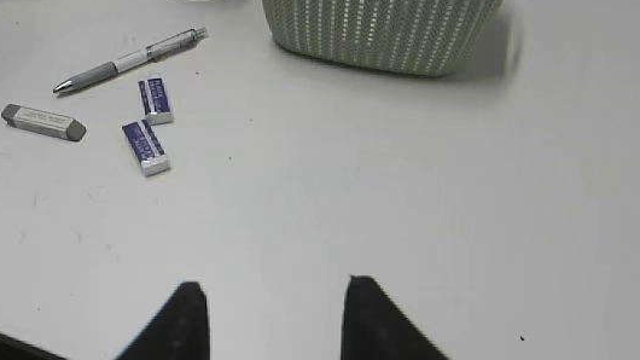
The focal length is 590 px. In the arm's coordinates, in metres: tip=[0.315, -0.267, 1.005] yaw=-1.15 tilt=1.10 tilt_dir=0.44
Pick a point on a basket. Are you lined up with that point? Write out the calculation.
Basket: at (401, 4)
Going straight down, the gripper lands: below the image
Offset right in the image ~ 0.096 m
Offset up in the image ~ 0.344 m
Image right, in the arm's axes = (cos(yaw), sin(yaw)) = (cos(-1.15), sin(-1.15)) = (0.408, -0.913)
Image up, in the arm's axes = (-sin(yaw), cos(yaw)) = (0.913, 0.408)
Move = offset right * image right + offset up * image up = 0.096 * (0.408, -0.913) + 0.344 * (0.913, 0.408) = (0.353, 0.053) m
New position = tip + move = (0.315, -0.267) + (0.353, 0.053) = (0.668, -0.214) m
Distance to move = sqrt(0.353**2 + 0.053**2) = 0.357 m
Lined up (within 0.02 m)? 0.357 >= 0.02, so no
